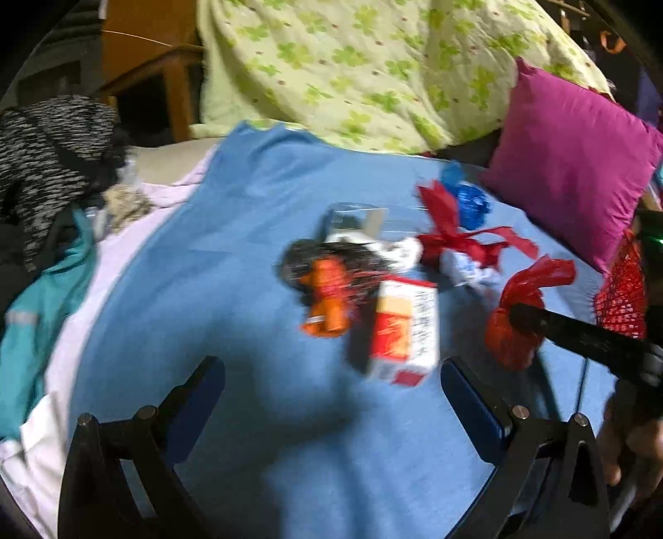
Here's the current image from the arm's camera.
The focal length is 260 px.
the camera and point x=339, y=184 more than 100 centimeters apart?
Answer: No.
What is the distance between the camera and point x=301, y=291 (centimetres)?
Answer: Depth: 26.9 centimeters.
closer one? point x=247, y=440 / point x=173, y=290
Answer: That would be point x=247, y=440.
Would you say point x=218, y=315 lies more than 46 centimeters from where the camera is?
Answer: No.
